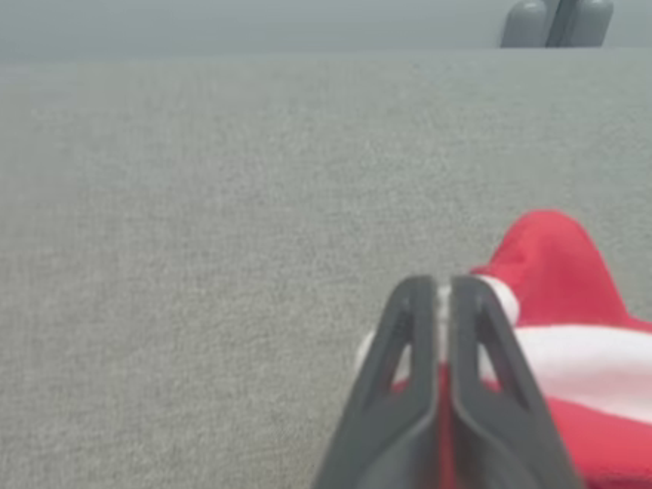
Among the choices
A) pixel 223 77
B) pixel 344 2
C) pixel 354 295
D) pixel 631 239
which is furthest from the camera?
pixel 344 2

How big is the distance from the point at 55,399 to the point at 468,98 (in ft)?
0.713

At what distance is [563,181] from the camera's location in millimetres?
294

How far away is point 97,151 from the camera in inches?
11.83

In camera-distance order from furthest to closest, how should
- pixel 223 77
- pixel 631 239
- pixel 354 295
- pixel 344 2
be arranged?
pixel 344 2
pixel 223 77
pixel 631 239
pixel 354 295

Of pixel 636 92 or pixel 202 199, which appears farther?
pixel 636 92

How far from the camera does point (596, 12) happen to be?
2.284 feet

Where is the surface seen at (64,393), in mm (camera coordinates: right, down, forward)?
(-73, 43, 221)

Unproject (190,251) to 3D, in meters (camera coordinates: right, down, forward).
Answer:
(-0.045, 0.003, 0.260)

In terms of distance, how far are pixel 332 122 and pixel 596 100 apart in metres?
0.132

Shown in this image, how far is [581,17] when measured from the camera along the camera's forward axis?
699 millimetres

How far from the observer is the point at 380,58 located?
36.7cm

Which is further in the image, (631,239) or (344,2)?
(344,2)

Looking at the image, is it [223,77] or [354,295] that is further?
[223,77]

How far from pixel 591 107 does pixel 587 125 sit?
1.8 centimetres

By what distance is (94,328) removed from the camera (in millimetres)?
237

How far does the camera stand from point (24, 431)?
213 mm

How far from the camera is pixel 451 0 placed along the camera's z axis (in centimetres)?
65.5

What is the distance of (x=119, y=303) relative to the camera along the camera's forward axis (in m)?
0.245

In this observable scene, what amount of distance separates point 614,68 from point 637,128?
58 millimetres

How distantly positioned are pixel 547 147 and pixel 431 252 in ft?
0.296

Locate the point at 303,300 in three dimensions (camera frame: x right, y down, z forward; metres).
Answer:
(-0.007, 0.019, 0.246)

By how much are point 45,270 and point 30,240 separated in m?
0.016
